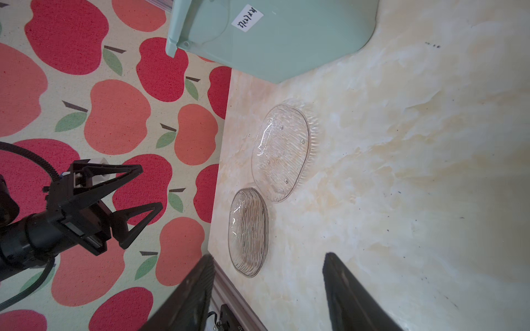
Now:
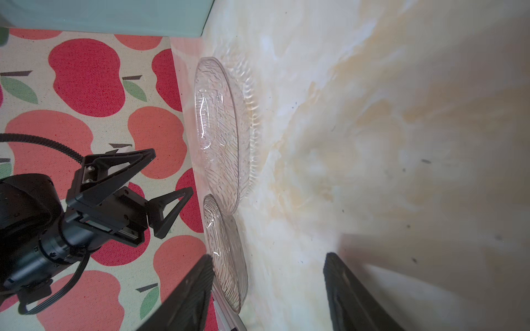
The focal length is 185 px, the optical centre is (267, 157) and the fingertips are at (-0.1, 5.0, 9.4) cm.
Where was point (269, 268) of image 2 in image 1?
[291, 244]
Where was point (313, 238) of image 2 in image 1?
[337, 223]
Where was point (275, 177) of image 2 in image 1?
[318, 186]
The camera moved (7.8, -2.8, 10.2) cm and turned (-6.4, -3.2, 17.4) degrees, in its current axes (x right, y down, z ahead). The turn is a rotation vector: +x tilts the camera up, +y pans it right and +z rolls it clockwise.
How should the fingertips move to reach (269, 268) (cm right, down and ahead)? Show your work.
Same point in image 1: (291, 244)
Lens distortion: small
Without the rotation = (291, 244) rotated by (6.4, 3.2, -17.4) degrees = (321, 209)
Shift in y = 209 - 268 = -59 px
Pixels from centre = 209 - 157 = 52 px
Depth = (focal length * move down - pixels from centre * move ahead) / shift = (185 * (-2.8) - 52 * 10.2) / (-59) = (-518 - 530.4) / (-59) = -1048.4 / (-59) = 17.8 cm
Right of the camera: about 0.1 cm
Down from the camera: about 10.0 cm
From the fingertips = (right, down, depth) - fingertips = (0.1, 10.0, 17.8) - (-0.1, 5.0, 9.4) = (0.2, 5.0, 8.4) cm
Would the fingertips close on that exact spot? no
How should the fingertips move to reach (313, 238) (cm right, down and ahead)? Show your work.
Same point in image 1: (337, 223)
Lens distortion: small
Without the rotation = (337, 223) rotated by (6.4, 3.2, -17.4) degrees = (360, 177)
Shift in y = 177 - 238 = -61 px
Pixels from centre = 177 - 157 = 20 px
Depth = (focal length * move down - pixels from centre * move ahead) / shift = (185 * (-2.8) - 20 * 10.2) / (-61) = (-518 - 204) / (-61) = -722 / (-61) = 11.8 cm
Right of the camera: about 2.9 cm
Down from the camera: about 4.8 cm
From the fingertips = (right, down, depth) - fingertips = (2.9, 4.8, 11.8) - (-0.1, 5.0, 9.4) = (3.0, -0.2, 2.4) cm
Would the fingertips close on that exact spot? no
